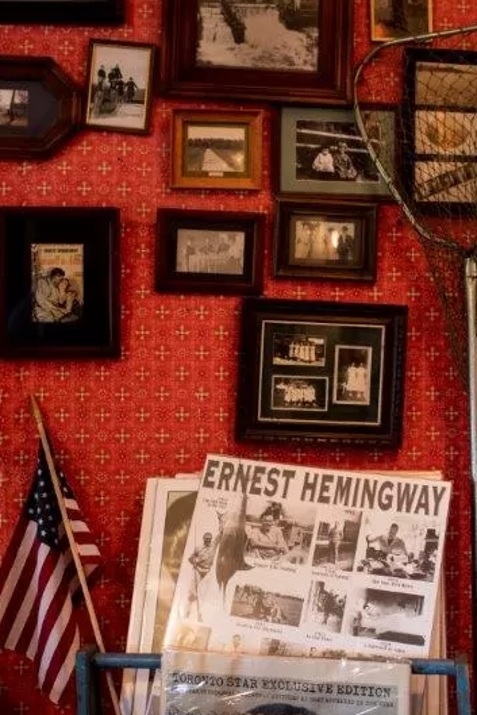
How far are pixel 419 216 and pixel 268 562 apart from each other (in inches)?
41.4

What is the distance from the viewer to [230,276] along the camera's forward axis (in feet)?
7.32

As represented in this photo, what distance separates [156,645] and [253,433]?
61 centimetres

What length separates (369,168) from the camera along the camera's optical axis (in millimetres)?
2257

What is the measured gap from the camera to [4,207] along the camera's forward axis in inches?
86.6

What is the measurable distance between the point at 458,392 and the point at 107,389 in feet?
3.28

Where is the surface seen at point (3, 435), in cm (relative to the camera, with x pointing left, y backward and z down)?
(65, -219, 22)

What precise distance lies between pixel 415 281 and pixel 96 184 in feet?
3.13

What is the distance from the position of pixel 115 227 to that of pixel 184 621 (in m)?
1.07

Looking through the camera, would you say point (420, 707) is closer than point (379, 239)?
Yes

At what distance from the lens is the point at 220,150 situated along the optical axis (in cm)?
224

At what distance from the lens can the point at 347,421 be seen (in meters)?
2.21

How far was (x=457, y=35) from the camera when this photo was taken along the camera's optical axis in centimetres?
225

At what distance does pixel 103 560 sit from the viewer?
215 cm

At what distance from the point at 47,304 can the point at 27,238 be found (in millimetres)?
193

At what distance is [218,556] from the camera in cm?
202

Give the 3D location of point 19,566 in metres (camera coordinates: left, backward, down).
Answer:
(0.57, -2.07, 0.55)

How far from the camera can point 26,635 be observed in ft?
6.77

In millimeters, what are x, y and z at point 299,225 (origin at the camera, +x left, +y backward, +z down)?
(-174, -2234, -378)
